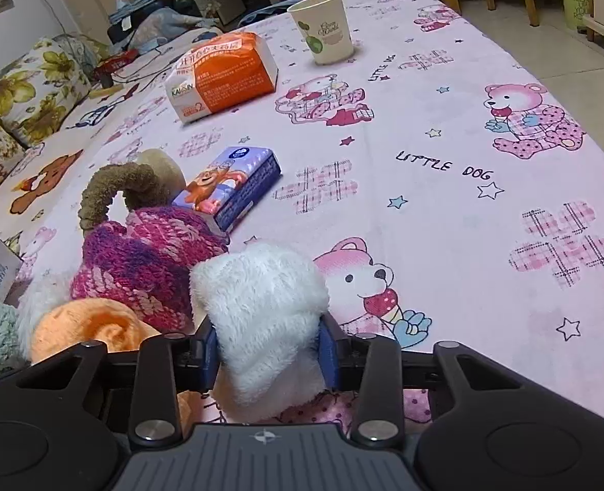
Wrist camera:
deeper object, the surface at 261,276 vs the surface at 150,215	surface at 150,215
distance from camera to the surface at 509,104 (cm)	21.2
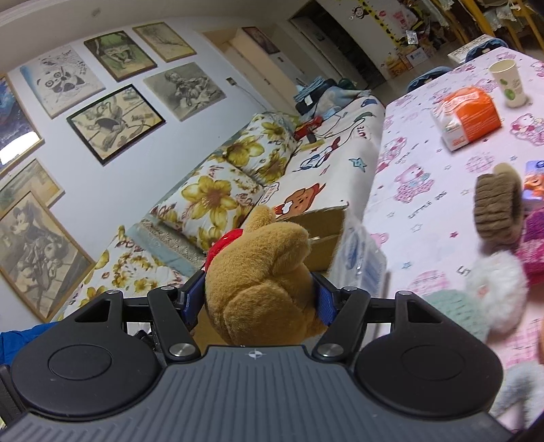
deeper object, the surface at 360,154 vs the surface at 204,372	surface at 360,154
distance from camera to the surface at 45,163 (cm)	81.8
